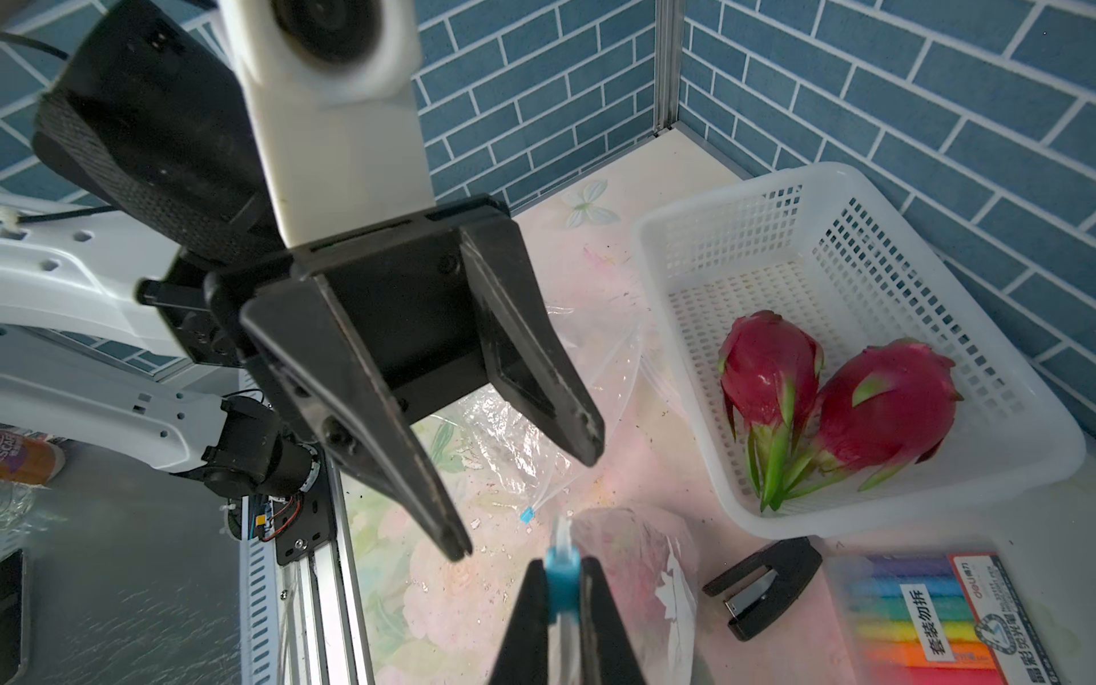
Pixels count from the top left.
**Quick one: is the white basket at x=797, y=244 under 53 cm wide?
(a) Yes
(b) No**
(a) Yes

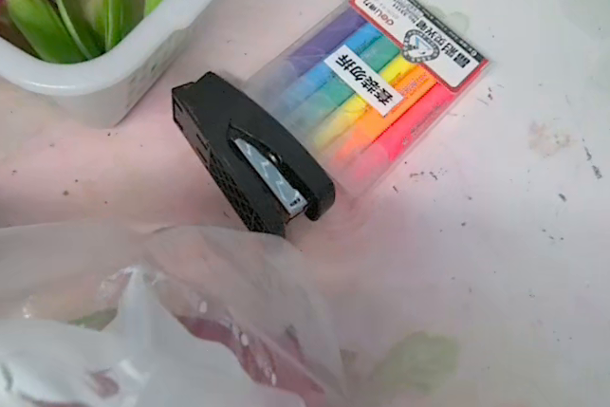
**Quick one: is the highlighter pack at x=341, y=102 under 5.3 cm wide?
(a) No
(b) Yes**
(a) No

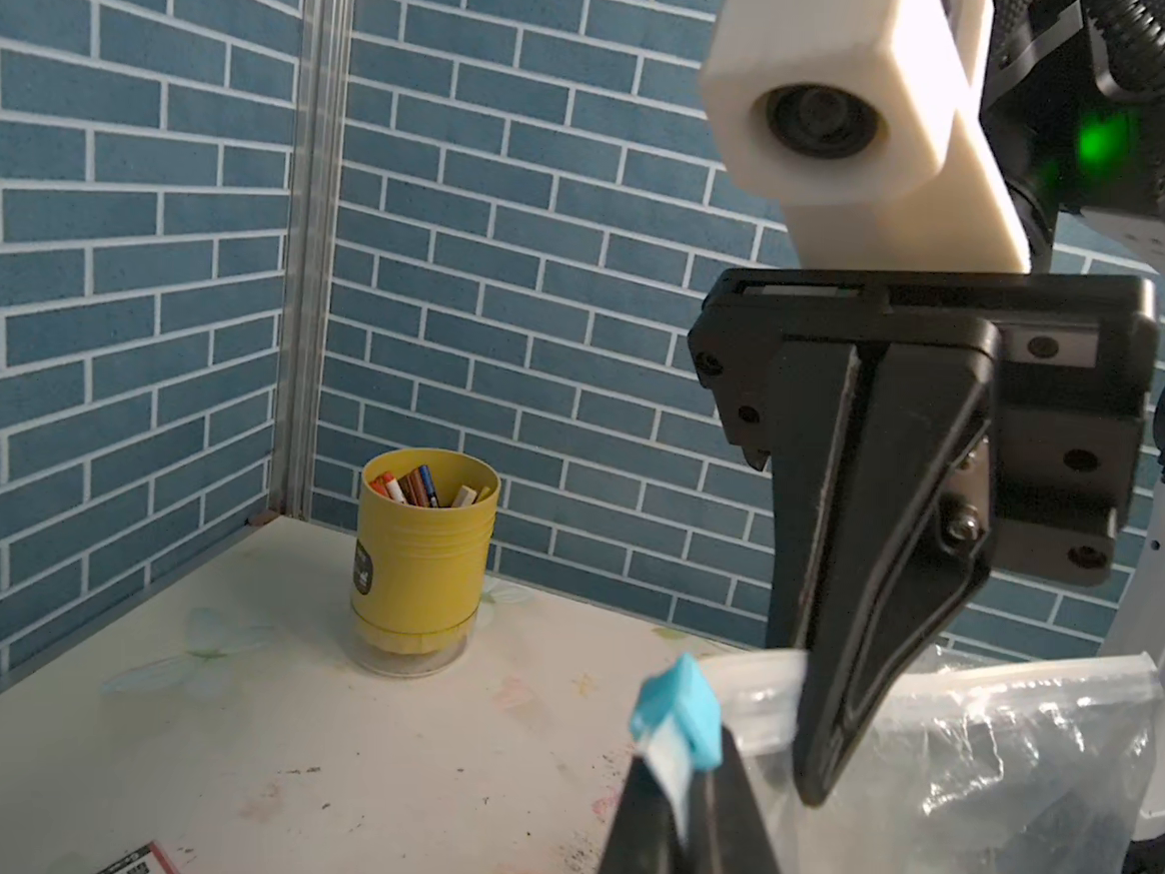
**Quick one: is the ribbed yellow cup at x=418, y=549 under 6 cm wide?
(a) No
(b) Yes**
(a) No

